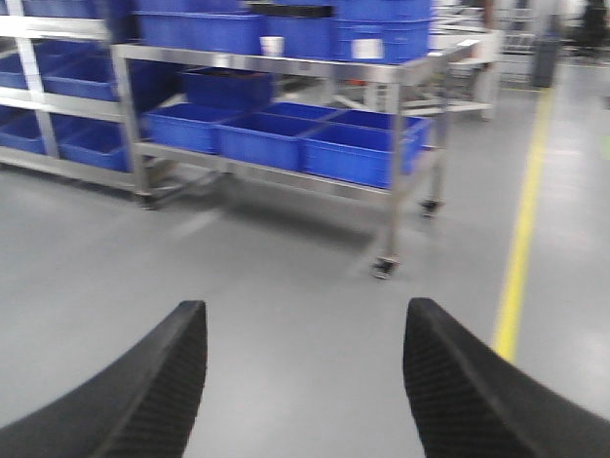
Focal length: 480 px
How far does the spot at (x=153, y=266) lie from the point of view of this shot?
2.16 metres
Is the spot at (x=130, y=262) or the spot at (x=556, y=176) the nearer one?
the spot at (x=130, y=262)
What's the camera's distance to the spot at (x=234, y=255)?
2.25 metres
